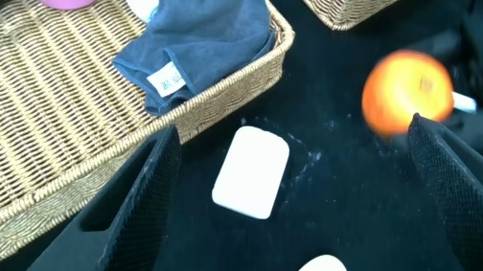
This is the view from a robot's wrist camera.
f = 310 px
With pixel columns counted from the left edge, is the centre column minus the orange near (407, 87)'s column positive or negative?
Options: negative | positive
negative
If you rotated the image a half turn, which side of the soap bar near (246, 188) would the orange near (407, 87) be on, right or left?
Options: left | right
left
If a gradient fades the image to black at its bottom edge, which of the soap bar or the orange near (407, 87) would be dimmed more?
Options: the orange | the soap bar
the soap bar
